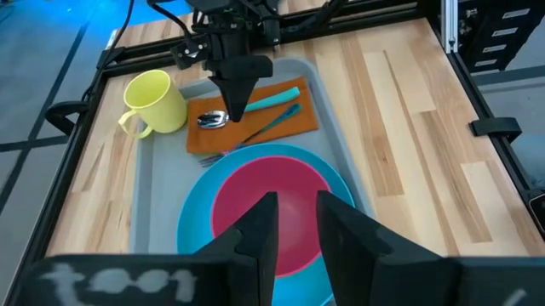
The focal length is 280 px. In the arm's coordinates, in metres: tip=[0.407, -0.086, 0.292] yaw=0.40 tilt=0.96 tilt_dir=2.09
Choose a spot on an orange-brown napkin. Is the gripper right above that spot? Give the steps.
Orange-brown napkin: pixel (215, 140)
Spot straight below the gripper: (320, 297)
Error right in the image ~ -0.163 m
Error up in the image ~ 0.252 m
Image right, in the arm's axes = (cos(yaw), sin(yaw)) = (cos(0.40), sin(0.40)) = (0.921, 0.389)
Image up, in the arm's axes = (-sin(yaw), cos(yaw)) = (-0.389, 0.921)
Move = error right * image right + error up * image up = -0.163 * (0.921, 0.389) + 0.252 * (-0.389, 0.921) = (-0.248, 0.169) m
New position = tip + move = (0.407, -0.086) + (-0.248, 0.169) = (0.159, 0.083) m
Length of the move = sqrt((-0.248)**2 + 0.169**2) = 0.300 m
Lined up (within 0.02 m)? 0.300 >= 0.02, so no
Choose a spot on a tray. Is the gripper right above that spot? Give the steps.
Tray: pixel (169, 170)
Spot straight below the gripper: (320, 297)
Error right in the image ~ -0.248 m
Error up in the image ~ 0.208 m
Image right, in the arm's axes = (cos(yaw), sin(yaw)) = (cos(0.40), sin(0.40)) = (0.921, 0.389)
Image up, in the arm's axes = (-sin(yaw), cos(yaw)) = (-0.389, 0.921)
Move = error right * image right + error up * image up = -0.248 * (0.921, 0.389) + 0.208 * (-0.389, 0.921) = (-0.309, 0.095) m
New position = tip + move = (0.407, -0.086) + (-0.309, 0.095) = (0.098, 0.009) m
Length of the move = sqrt((-0.309)**2 + 0.095**2) = 0.323 m
Lined up (within 0.02 m)? 0.323 >= 0.02, so no
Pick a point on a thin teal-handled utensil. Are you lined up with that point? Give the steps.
Thin teal-handled utensil: pixel (294, 110)
Spot straight below the gripper: (320, 297)
Error right in the image ~ -0.020 m
Error up in the image ~ 0.303 m
Image right, in the arm's axes = (cos(yaw), sin(yaw)) = (cos(0.40), sin(0.40)) = (0.921, 0.389)
Image up, in the arm's axes = (-sin(yaw), cos(yaw)) = (-0.389, 0.921)
Move = error right * image right + error up * image up = -0.020 * (0.921, 0.389) + 0.303 * (-0.389, 0.921) = (-0.136, 0.271) m
New position = tip + move = (0.407, -0.086) + (-0.136, 0.271) = (0.271, 0.185) m
Length of the move = sqrt((-0.136)**2 + 0.271**2) = 0.303 m
Lined up (within 0.02 m)? 0.303 >= 0.02, so no
